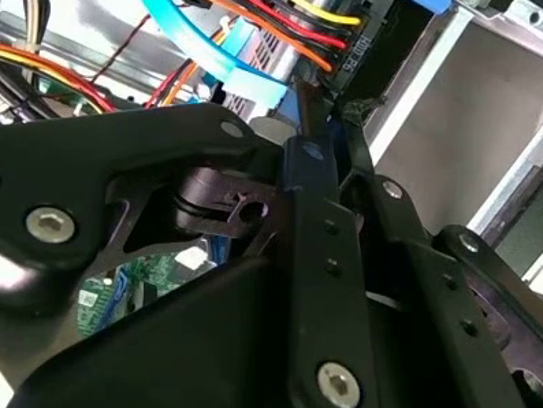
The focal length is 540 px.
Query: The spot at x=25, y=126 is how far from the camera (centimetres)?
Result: 8.4 centimetres
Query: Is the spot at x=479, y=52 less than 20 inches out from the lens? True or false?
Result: true
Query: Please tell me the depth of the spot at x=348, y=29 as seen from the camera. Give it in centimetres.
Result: 14.8 centimetres
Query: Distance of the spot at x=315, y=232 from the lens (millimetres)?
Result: 90 millimetres
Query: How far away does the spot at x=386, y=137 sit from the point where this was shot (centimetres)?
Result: 17.2 centimetres
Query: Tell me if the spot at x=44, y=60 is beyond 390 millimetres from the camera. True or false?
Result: false
